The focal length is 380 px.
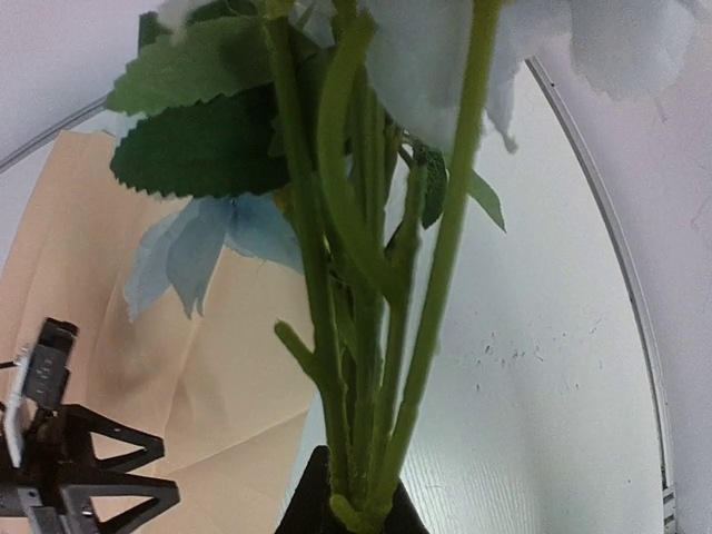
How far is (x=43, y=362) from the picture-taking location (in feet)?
0.548

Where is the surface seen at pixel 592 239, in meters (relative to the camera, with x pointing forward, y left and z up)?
(0.315, -0.233, 0.027)

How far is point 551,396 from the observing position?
289mm

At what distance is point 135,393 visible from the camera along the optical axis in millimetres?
330

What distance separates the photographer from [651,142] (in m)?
0.254

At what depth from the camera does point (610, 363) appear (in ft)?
0.944

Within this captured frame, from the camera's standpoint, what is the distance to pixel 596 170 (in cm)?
32.9

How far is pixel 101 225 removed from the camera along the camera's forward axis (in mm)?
378

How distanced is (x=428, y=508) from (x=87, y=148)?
566mm

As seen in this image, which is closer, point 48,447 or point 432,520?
point 48,447

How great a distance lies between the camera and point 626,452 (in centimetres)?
26.6

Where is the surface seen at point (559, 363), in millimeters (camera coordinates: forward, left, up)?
(295, -185, -84)

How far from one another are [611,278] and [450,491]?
24.4 centimetres

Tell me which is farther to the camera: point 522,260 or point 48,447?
point 522,260

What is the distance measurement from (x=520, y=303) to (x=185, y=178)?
303 millimetres

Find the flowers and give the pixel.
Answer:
(367,334)

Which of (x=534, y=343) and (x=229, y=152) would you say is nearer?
(x=229, y=152)

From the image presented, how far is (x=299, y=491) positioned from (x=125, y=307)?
35.8 centimetres
